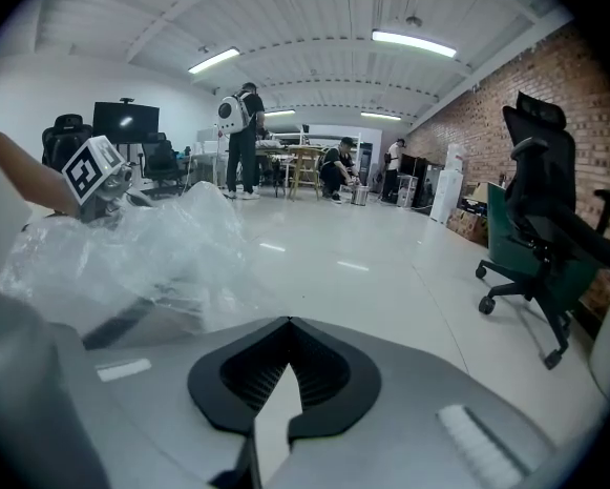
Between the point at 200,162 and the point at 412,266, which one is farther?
the point at 200,162

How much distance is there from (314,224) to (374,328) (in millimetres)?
883

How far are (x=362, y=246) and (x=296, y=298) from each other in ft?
1.82

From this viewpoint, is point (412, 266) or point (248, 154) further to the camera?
point (248, 154)

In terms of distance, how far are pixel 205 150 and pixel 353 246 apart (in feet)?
11.00

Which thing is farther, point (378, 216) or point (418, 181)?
point (418, 181)

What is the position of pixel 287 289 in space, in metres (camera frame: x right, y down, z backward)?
(-0.053, 0.138, -0.470)

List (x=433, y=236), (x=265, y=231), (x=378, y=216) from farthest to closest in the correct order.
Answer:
1. (x=378, y=216)
2. (x=433, y=236)
3. (x=265, y=231)

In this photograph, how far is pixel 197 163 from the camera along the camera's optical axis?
315.4 centimetres

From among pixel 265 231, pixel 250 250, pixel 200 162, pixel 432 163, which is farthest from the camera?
pixel 200 162

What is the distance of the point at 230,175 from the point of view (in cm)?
197.6

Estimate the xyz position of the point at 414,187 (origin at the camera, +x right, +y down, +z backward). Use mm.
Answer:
(2523, -1289, -3187)

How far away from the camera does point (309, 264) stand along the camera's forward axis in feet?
2.05

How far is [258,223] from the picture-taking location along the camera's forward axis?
1.05 meters

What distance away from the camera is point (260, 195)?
247.9cm

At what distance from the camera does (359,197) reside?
240.2 centimetres

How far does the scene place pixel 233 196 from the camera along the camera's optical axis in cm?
205.9

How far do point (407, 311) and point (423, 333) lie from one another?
0.281 ft

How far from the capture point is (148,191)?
6.904ft

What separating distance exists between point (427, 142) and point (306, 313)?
4.91 m

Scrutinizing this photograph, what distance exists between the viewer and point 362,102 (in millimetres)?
3675

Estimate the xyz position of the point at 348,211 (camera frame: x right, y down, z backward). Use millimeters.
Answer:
(497, -374, -1790)

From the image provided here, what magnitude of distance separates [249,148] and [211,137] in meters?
2.39
